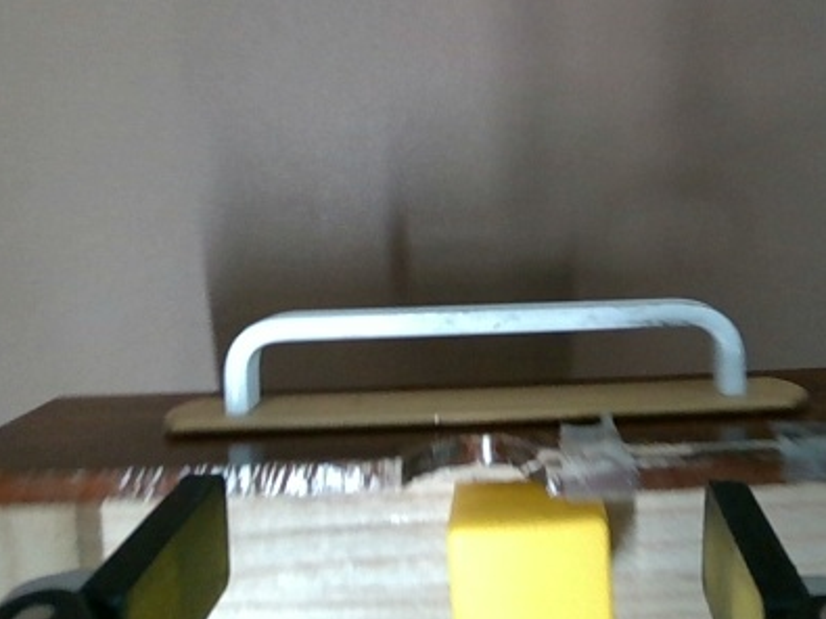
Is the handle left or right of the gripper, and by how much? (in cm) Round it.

My estimate is 5 cm to the right.

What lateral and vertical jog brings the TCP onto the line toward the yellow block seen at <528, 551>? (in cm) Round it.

Jog 1 cm to the right and 6 cm down.

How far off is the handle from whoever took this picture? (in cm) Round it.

Depth: 26 cm.

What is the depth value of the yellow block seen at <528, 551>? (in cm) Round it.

It's 25 cm away.

